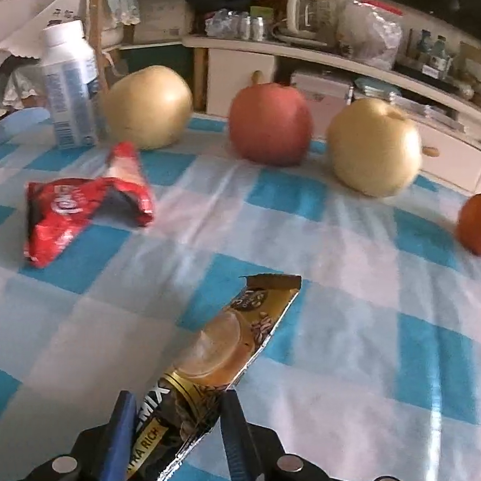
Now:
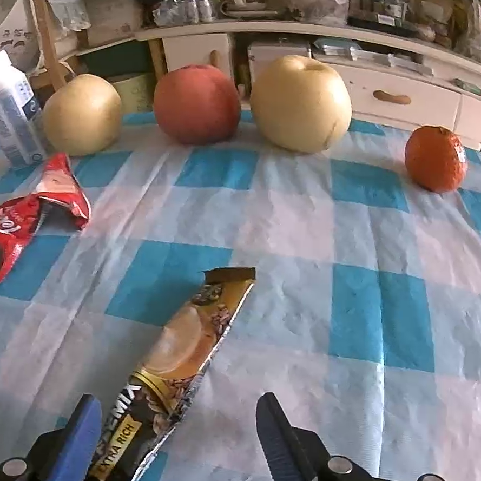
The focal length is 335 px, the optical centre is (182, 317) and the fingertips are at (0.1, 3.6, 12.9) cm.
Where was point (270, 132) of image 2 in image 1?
[342, 168]
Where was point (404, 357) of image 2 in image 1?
[455, 408]
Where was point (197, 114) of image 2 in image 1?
[276, 134]
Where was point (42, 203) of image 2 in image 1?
[111, 189]
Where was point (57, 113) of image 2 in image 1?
[125, 99]
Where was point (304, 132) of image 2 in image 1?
[376, 177]
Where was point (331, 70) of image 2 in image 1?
[410, 121]
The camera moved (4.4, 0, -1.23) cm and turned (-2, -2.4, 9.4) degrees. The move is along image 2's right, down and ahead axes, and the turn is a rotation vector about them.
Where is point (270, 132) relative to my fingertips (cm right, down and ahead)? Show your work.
In image 1: (342, 168)
Lens distortion: too large to triangulate
Estimated depth ≈ 22.0 cm
Right of the camera ≈ 6.7 cm
Down from the camera ≈ -14.1 cm
From the fingertips = (right, down, depth) - fingertips = (6.7, -14.1, 22.0) - (0.1, 3.6, 12.9) = (6.6, -17.7, 9.1) cm
Between the fingers? no
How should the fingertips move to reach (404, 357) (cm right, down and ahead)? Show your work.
In image 1: (455, 408)
Lens distortion: too large to triangulate
Estimated depth ≈ 12.8 cm
Right of the camera ≈ 10.2 cm
Down from the camera ≈ 1.8 cm
From the fingertips = (right, down, depth) - fingertips = (10.2, 1.8, 12.8) - (0.1, 3.6, 12.9) = (10.1, -1.8, -0.1) cm
Between the fingers? no
